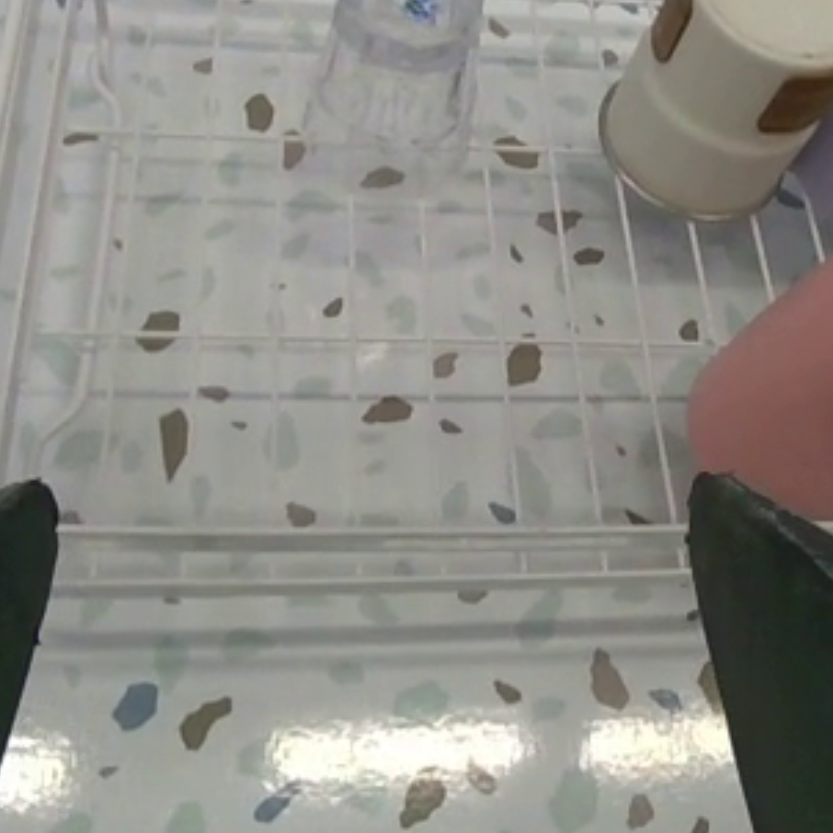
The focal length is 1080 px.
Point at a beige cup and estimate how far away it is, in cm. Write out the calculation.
Pixel: (751, 51)
Edge pixels: (652, 25), (817, 119)
Span in pixels = sqrt((817 - 652)^2 + (119 - 25)^2) = 190 px
True span: about 6.5 cm
Distance from the camera = focal length * true span / span in pixels = 1080 * 6.5 / 190 = 36.9 cm
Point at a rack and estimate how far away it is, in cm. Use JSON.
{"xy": [290, 379], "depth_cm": 40.5}
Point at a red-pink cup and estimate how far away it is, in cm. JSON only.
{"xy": [806, 409], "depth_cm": 31.1}
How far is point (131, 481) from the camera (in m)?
0.376
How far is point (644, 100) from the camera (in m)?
0.391
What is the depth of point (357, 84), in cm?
35.9
